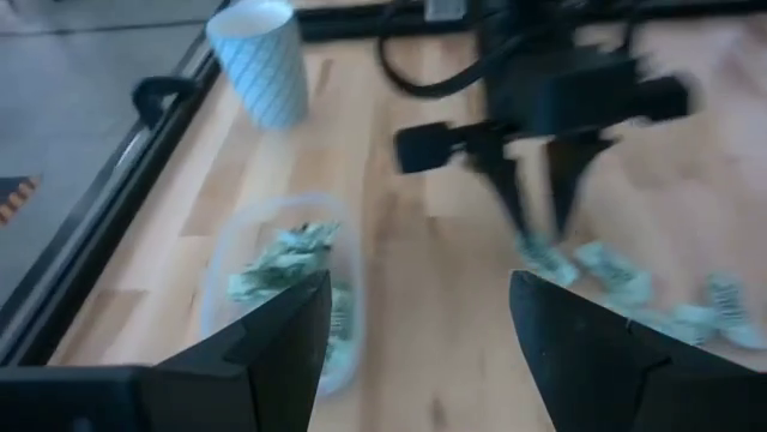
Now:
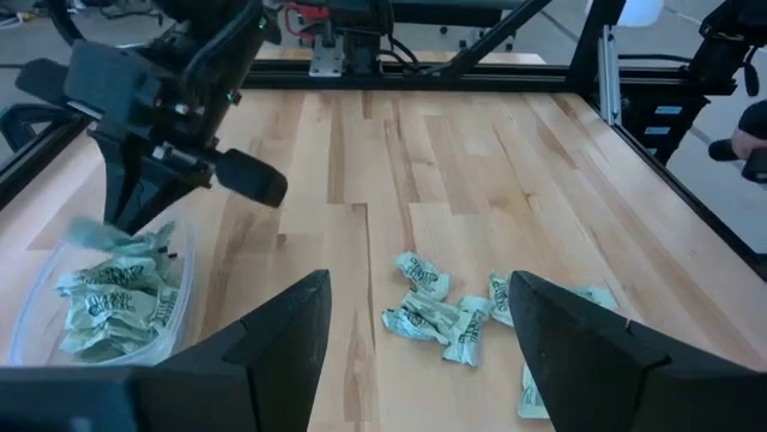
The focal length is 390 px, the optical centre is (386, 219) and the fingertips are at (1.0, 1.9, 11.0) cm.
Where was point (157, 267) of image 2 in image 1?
[319, 264]
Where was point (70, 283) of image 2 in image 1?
[240, 288]
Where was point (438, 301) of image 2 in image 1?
[639, 307]
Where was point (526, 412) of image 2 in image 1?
out of view
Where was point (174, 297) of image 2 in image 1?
[344, 303]
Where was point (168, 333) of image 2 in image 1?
[350, 344]
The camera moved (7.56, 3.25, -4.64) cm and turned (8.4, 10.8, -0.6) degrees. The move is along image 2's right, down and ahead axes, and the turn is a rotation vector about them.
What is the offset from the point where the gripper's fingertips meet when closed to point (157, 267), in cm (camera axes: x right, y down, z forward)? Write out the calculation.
Match in image 1: (319, 264)
Lens distortion: small
With the camera's turn undone = (319, 264) rotated by (-8.4, -10.8, 0.6) degrees = (236, 326)
Shift in x = 236 - 157 = 79 px
Pixels from centre = 236 - 386 = -150 px
Depth = (focal length × move right - pixels from centre × move ahead) / shift = (390 × 7.56 - (-150) × (-4.64)) / 79 = (2948.4 - 696) / 79 = 2252.4 / 79 = 28.5 cm
Right of the camera ≈ -17.0 cm
Down from the camera ≈ 3.5 cm
Offset = (right, down, depth) - fingertips = (-17.0, 3.5, 28.5) - (1.0, 1.9, 11.0) = (-18.0, 1.6, 17.5) cm
Between the fingers? no
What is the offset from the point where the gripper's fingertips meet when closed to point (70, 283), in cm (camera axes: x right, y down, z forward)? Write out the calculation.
Match in image 1: (240, 288)
Lens distortion: small
With the camera's turn undone = (240, 288) rotated by (-8.4, -10.8, 0.6) degrees = (139, 357)
Shift in y = 357 - 283 = 74 px
Pixels from centre = 357 - 219 = 138 px
Depth = (focal length × move down - pixels from centre × move ahead) / shift = (390 × 3.25 - 138 × (-4.64)) / 74 = (1267.5 - (-640.32)) / 74 = 1907.82 / 74 = 25.8 cm
Right of the camera ≈ -21.3 cm
Down from the camera ≈ 4.3 cm
Offset = (right, down, depth) - fingertips = (-21.3, 4.3, 25.8) - (1.0, 1.9, 11.0) = (-22.3, 2.4, 14.8) cm
Between the fingers? no
